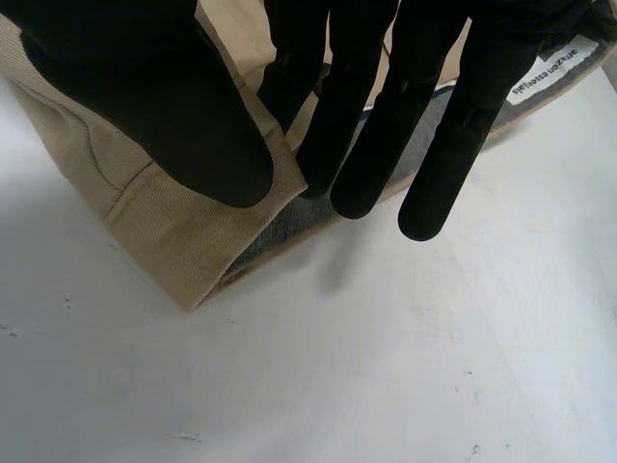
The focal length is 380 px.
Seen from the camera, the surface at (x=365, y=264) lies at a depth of 7.2 in.
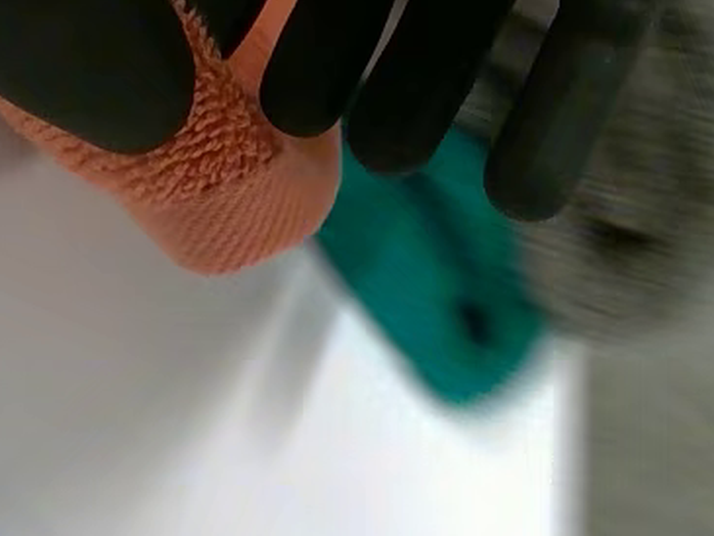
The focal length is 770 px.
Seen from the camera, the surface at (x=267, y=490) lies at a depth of 7.0 in.
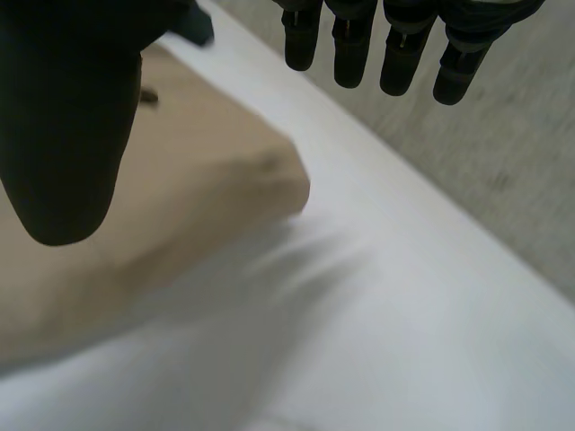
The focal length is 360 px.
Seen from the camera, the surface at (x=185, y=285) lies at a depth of 8.0 in.
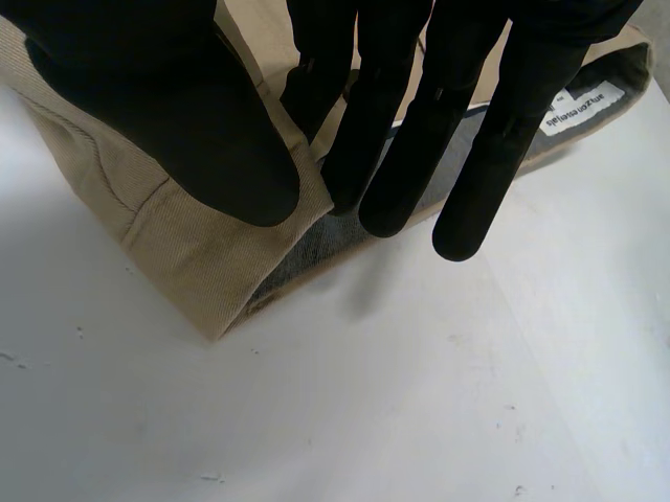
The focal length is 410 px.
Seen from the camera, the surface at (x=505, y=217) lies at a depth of 9.7 in.
